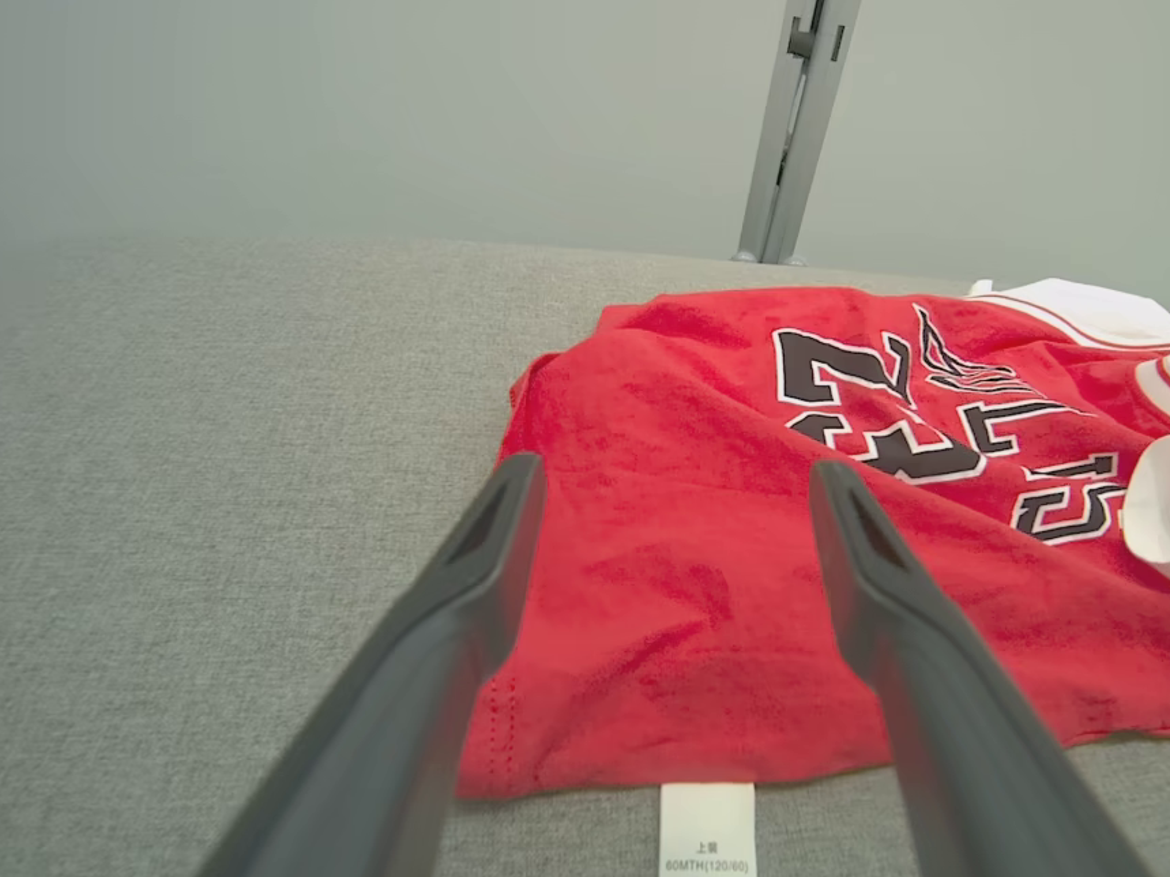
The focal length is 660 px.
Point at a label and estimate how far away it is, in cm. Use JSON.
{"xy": [706, 847], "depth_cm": 17.2}
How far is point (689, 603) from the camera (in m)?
0.204
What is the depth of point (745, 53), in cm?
71.0
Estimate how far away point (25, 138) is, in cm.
66.9
